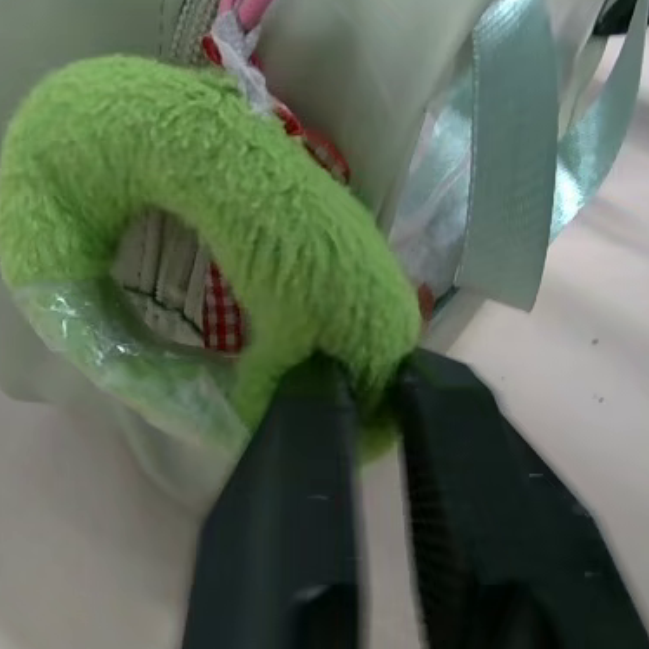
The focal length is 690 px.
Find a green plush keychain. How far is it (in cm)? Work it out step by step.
Location: (117, 139)
Endpoints: (23, 104), (381, 433)
Apparent span = sqrt((381 - 23)^2 + (433 - 104)^2) = 486 px
Actual span: about 6.8 cm
Depth = focal length * actual span / apparent span = 690 * 6.8 / 486 = 9.7 cm
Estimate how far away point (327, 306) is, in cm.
8.7
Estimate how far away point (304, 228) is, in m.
0.09
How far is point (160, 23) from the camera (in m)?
0.10
